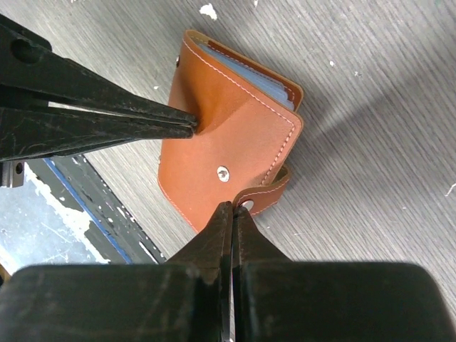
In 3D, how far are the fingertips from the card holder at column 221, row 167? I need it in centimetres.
2.8 centimetres

